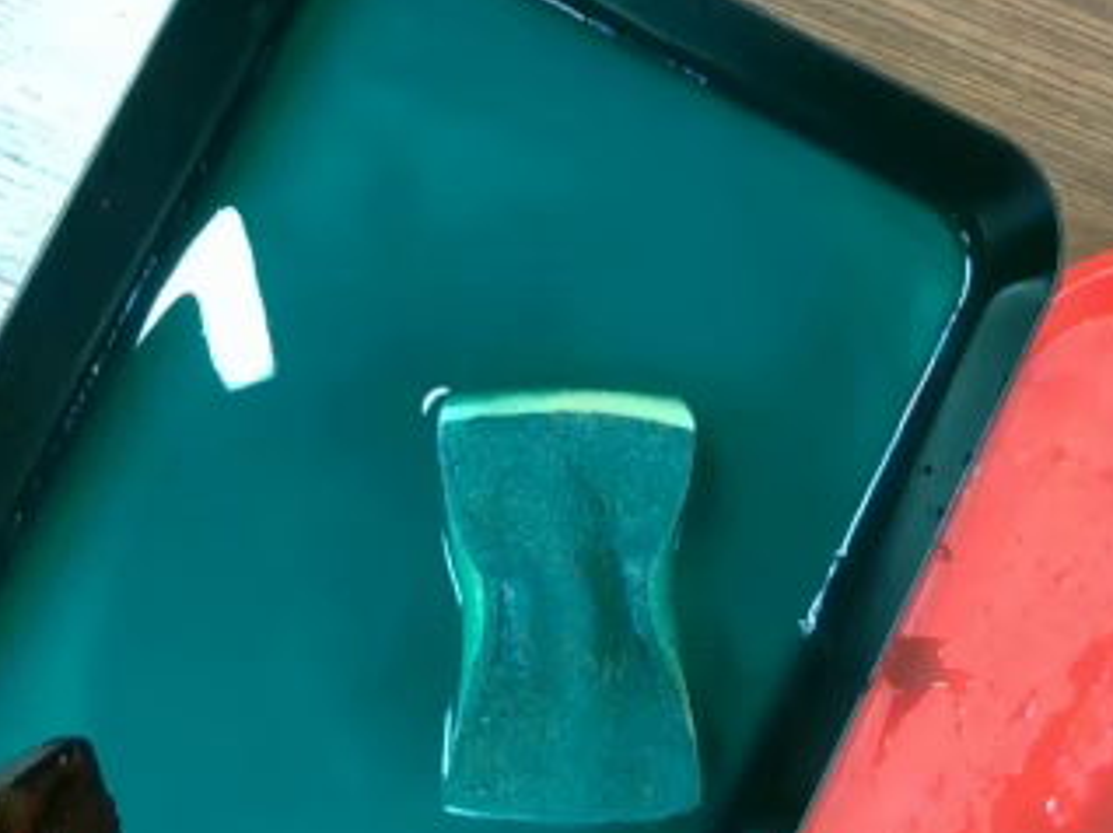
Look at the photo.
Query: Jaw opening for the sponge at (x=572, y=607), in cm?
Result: I'd estimate 4.5 cm.
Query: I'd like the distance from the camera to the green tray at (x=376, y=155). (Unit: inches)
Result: It's 10.3 in away.
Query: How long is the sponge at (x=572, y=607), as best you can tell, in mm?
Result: About 90 mm, I think.
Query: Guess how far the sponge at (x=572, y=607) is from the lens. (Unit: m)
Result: Its depth is about 0.240 m.
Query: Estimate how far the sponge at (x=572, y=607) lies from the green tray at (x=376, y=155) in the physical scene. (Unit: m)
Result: Close to 0.113 m.
